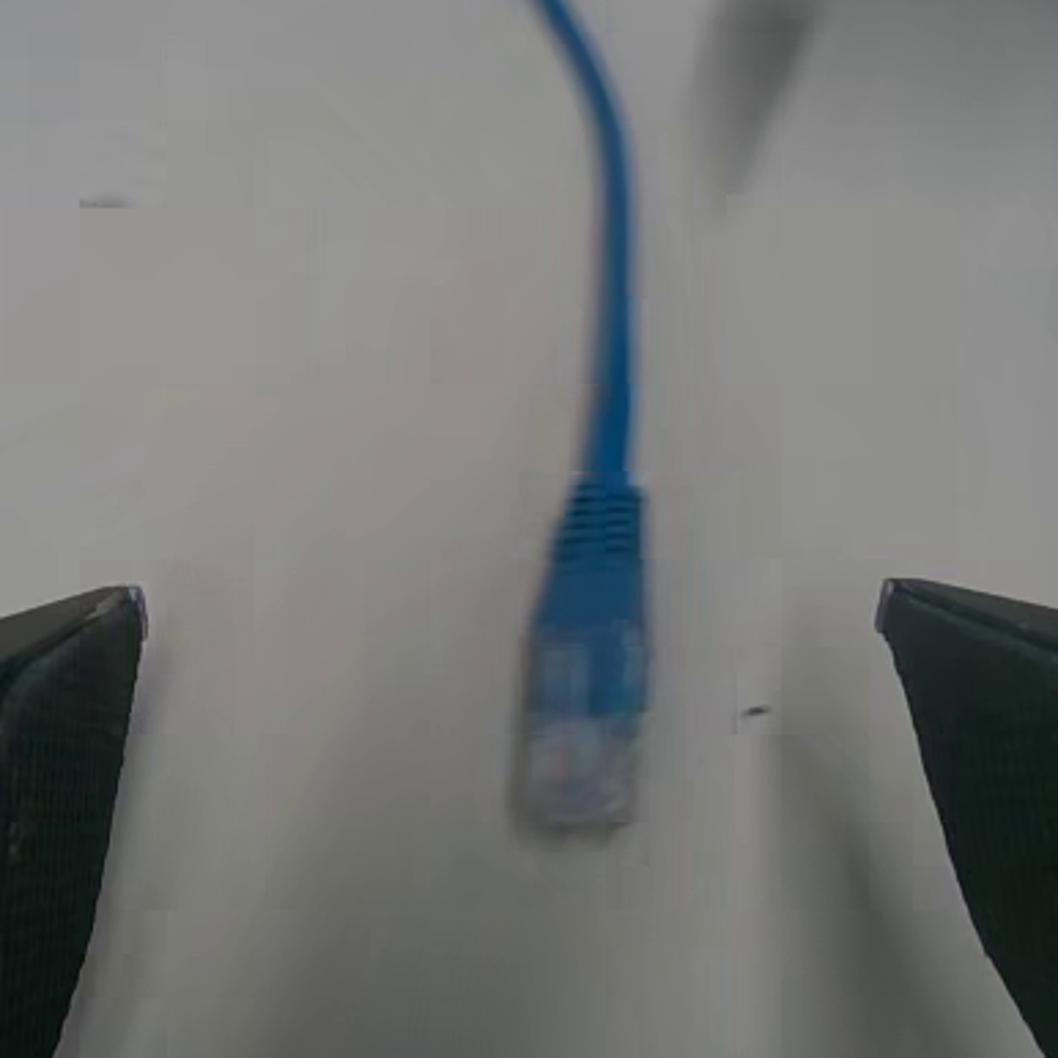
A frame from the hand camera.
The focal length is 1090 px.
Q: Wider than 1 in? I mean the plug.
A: no
